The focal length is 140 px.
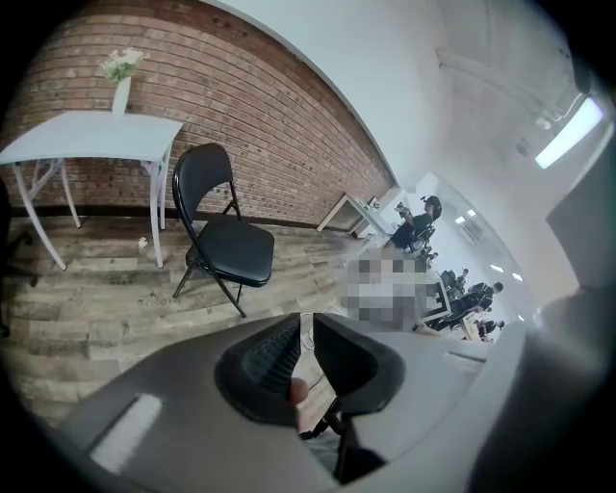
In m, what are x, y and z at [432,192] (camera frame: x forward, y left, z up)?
(2.315, -2.488, 1.035)

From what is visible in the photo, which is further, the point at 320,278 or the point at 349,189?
the point at 349,189

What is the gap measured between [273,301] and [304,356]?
17.67 inches

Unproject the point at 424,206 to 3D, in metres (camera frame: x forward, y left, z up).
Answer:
(1.720, -1.654, 0.527)

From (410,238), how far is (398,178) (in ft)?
3.48

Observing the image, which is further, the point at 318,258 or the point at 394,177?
the point at 394,177

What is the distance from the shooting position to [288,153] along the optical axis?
109.1 cm

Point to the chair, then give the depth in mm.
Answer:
(232, 246), 659 mm

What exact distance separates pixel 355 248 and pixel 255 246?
2298mm

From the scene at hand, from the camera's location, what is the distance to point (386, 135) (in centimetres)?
123.0

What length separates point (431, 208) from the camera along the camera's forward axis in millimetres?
1659

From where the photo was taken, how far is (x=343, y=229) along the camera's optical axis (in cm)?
289.9

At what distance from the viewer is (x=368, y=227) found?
2.99 meters

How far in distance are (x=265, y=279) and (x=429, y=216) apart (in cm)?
216.9

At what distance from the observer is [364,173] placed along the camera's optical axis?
71.09 inches

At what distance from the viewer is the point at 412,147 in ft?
5.17

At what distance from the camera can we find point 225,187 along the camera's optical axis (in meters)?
1.03

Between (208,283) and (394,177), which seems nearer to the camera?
(208,283)
